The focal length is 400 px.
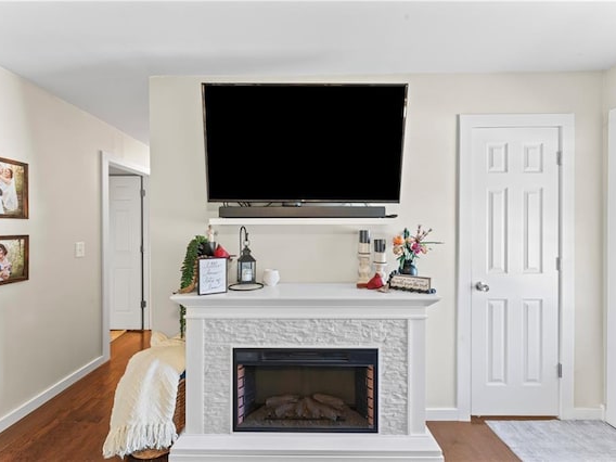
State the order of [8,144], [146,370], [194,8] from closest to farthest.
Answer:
[194,8]
[146,370]
[8,144]

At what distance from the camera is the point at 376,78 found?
2758mm

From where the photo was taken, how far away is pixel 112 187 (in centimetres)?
493

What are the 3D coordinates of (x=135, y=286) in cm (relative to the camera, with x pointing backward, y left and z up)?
(-496, 215, -69)

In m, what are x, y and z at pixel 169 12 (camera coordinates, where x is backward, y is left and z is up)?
(-1.92, 0.66, 1.05)

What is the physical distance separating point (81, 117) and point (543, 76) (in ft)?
11.9

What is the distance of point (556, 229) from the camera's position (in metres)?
2.77

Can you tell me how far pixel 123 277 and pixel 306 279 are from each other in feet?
10.4

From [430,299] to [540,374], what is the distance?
121 centimetres

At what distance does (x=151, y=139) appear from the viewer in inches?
107

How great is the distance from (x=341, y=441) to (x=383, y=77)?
2293 mm

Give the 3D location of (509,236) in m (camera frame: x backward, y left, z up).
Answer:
(-2.77, -1.36, -0.04)

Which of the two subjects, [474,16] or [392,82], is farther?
[392,82]

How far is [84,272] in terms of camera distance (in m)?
3.54

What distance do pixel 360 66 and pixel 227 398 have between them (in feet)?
7.15

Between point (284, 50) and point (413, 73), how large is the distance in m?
0.93

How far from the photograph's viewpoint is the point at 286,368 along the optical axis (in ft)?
8.81

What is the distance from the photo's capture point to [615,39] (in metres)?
2.29

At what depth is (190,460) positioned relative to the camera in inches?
86.4

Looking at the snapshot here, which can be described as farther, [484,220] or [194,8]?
[484,220]

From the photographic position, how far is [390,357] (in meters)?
2.30

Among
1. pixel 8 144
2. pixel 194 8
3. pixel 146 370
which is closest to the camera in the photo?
pixel 194 8

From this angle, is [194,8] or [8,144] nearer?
[194,8]
